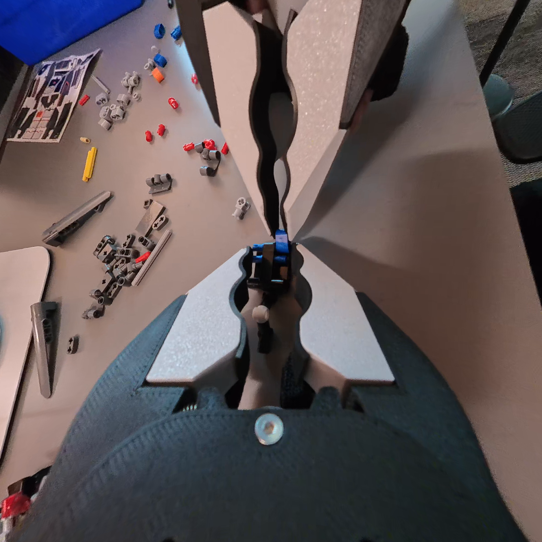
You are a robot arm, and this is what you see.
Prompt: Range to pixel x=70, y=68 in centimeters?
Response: 34.4 cm

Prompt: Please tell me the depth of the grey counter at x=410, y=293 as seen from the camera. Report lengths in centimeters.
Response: 12.6 cm

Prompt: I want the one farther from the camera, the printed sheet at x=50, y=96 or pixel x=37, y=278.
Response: the printed sheet at x=50, y=96

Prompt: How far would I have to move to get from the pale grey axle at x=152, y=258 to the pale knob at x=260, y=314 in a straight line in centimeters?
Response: 11.8 cm

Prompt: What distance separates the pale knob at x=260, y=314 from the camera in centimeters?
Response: 13.3 cm

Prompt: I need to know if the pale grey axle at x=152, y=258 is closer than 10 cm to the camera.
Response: no

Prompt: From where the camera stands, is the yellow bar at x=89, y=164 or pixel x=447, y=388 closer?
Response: pixel x=447, y=388

